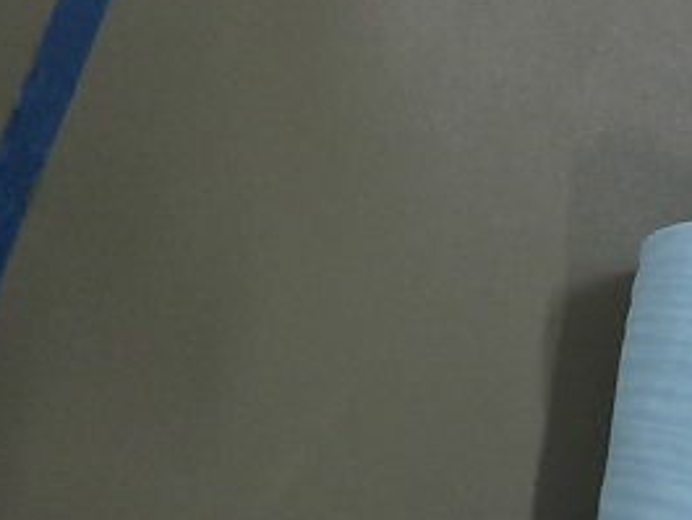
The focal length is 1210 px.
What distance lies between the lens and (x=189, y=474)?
251 mm

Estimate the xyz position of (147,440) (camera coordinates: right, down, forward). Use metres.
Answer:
(-0.040, 0.036, 0.251)

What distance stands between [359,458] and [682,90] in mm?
131

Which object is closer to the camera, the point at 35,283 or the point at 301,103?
the point at 35,283

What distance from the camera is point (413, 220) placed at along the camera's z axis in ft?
0.92

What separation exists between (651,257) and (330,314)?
8.0cm

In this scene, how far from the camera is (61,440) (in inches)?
9.69

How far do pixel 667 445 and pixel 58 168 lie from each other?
0.15m

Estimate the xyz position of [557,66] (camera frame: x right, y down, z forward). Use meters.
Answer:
(0.053, -0.049, 0.300)

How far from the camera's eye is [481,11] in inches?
11.73

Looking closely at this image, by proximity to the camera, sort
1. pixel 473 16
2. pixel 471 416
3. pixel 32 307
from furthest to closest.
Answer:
pixel 473 16 → pixel 471 416 → pixel 32 307

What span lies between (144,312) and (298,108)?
0.192ft

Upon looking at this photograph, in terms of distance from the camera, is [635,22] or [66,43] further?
[635,22]

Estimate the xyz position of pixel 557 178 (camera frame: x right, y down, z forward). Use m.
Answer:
(0.052, -0.020, 0.293)

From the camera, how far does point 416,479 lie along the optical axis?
0.869 ft

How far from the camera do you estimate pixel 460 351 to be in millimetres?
275

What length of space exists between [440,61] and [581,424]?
0.09 meters

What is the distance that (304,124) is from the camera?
277 mm

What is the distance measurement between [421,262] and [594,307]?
0.146 ft

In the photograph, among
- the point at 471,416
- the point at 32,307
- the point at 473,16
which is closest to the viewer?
the point at 32,307

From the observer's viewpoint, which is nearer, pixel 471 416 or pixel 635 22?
pixel 471 416

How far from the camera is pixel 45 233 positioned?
254mm

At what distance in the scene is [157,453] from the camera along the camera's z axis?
0.822ft
